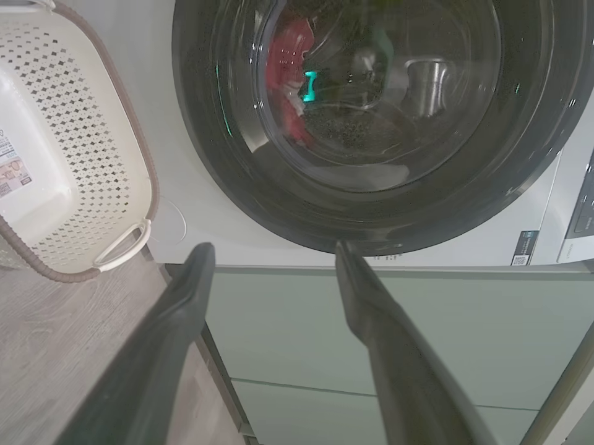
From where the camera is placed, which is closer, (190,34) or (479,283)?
(190,34)

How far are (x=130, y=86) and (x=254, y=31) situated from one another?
217 millimetres

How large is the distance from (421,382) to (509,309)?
2.100 ft

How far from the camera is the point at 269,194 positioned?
1.587 ft

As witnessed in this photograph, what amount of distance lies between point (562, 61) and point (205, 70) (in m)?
0.421

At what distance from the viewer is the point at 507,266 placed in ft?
1.736

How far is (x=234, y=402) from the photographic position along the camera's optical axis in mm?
1082

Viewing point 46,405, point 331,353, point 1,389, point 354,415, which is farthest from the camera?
point 354,415

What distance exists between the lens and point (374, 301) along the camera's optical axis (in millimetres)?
79

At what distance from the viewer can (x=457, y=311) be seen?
59.4 centimetres

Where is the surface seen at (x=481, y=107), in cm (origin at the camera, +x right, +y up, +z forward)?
(23.8, 14.9, 40.2)

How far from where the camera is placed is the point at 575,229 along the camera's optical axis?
0.464 metres

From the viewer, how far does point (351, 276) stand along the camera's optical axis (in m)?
0.089

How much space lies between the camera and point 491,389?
2.270 feet

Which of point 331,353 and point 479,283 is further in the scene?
point 331,353

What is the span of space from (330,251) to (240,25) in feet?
1.125

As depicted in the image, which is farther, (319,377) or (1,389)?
(319,377)

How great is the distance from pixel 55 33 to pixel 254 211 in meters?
0.350

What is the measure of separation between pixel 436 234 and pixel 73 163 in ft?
1.948

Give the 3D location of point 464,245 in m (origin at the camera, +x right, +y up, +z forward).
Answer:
(0.273, -0.037, 0.503)

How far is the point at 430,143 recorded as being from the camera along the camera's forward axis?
45.3 cm

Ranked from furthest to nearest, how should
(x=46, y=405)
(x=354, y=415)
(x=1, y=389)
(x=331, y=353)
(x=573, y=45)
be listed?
(x=354, y=415) > (x=331, y=353) > (x=46, y=405) > (x=1, y=389) > (x=573, y=45)

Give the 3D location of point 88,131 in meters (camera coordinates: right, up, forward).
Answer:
(-0.329, 0.145, 0.465)
